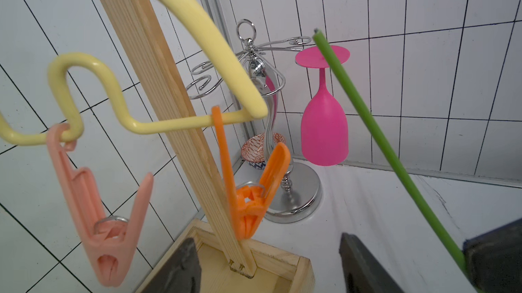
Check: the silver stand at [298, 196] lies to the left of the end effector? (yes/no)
no
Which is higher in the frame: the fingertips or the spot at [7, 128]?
the spot at [7, 128]
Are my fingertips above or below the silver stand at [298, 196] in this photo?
below
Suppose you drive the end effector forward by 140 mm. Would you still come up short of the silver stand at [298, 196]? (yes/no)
yes
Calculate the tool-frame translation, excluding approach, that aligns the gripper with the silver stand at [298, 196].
right 68 mm, down 253 mm
